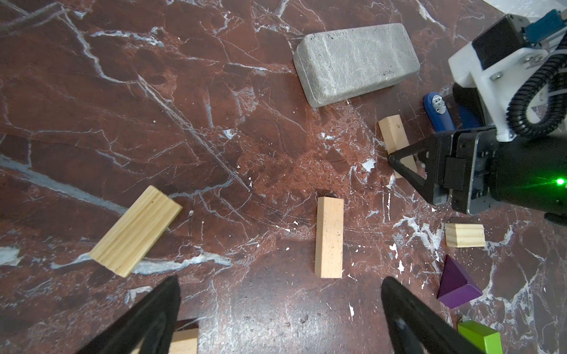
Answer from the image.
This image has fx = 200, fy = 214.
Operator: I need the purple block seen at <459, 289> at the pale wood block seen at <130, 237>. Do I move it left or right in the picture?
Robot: Left
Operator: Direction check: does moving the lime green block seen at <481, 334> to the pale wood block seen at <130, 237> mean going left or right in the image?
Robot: Left
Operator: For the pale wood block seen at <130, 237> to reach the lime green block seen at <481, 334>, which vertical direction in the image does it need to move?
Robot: Down
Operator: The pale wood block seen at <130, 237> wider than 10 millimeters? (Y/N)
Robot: Y
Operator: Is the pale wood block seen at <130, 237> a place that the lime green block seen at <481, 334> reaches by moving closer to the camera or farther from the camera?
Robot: Closer
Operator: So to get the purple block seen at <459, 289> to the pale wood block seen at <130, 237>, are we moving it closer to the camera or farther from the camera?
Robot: Closer
